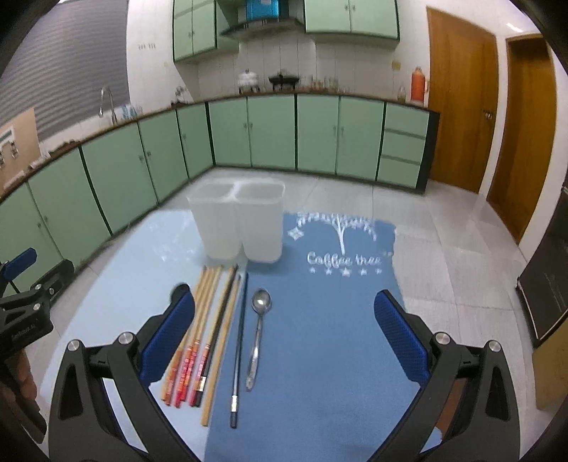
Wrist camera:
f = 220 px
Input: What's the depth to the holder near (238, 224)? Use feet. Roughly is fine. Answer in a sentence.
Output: The camera sees the holder near (238, 224) at a depth of 1 ft.
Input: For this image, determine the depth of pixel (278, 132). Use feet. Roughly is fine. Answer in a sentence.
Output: From where the picture was taken, pixel (278, 132) is about 6 ft away.
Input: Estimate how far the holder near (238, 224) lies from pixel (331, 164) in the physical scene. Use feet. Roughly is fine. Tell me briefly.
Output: Straight-line distance, pixel (331, 164) to the holder near (238, 224): 6 ft.
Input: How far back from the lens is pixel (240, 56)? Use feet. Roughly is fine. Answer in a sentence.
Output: Relative to the camera, pixel (240, 56) sits at a depth of 6 ft.
